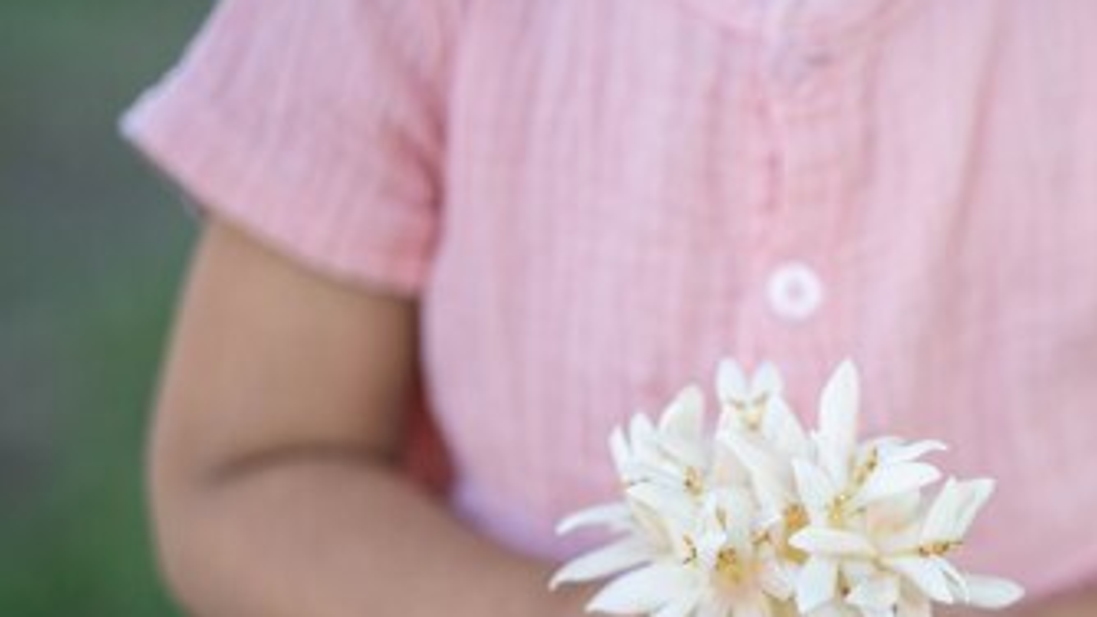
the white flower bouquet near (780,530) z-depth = 93.5 centimeters
